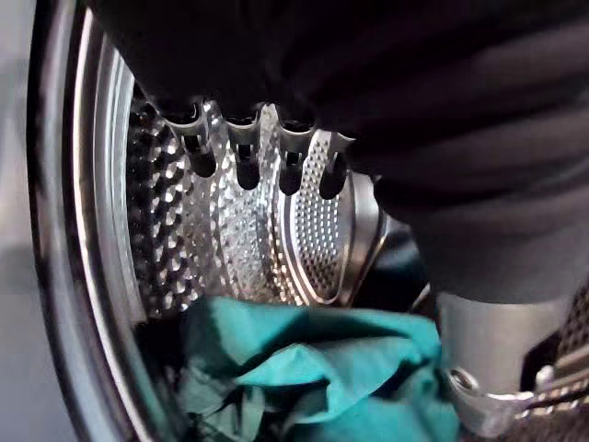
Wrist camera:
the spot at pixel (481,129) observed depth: 5.0 cm.
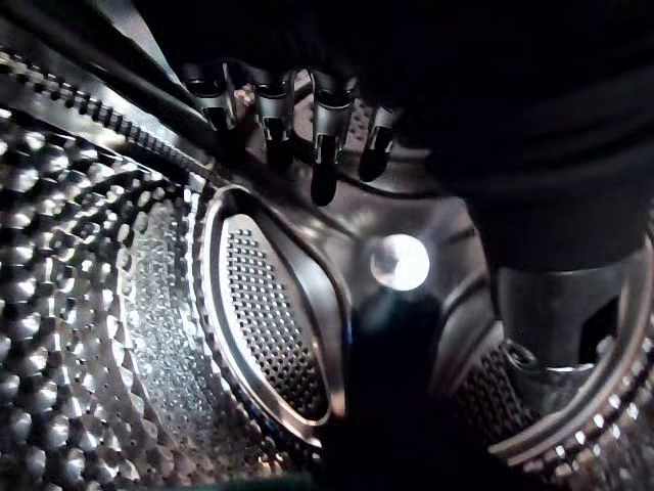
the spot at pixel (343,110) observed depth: 13.4 cm.
